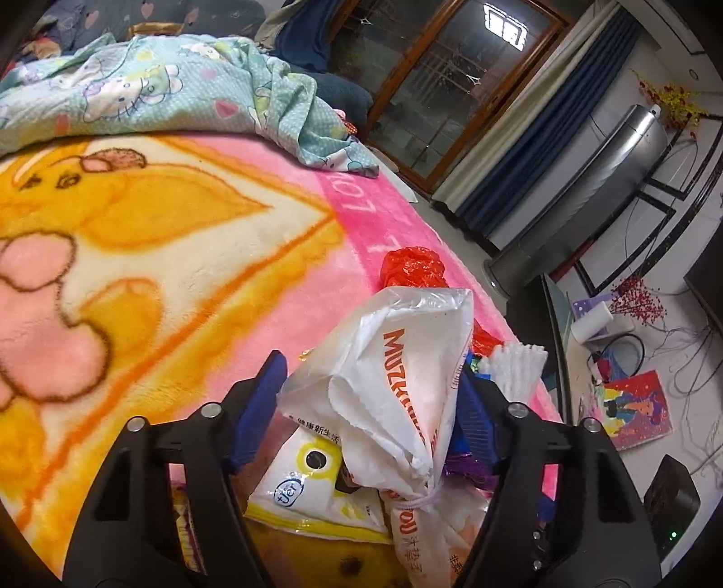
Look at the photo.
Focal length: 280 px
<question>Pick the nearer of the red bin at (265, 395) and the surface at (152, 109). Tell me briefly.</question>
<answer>I can't see the red bin here.</answer>
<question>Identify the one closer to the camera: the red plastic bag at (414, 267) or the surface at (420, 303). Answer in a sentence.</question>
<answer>Of the red plastic bag at (414, 267) and the surface at (420, 303), the one in front from the camera's view is the surface at (420, 303).</answer>
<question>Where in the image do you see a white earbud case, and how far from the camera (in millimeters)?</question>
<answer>I don't see the white earbud case anywhere in the frame.</answer>
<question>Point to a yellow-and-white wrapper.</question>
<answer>(312, 484)</answer>
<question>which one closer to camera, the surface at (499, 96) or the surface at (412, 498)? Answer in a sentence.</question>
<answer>Between the surface at (499, 96) and the surface at (412, 498), the one that comes first in depth is the surface at (412, 498).</answer>
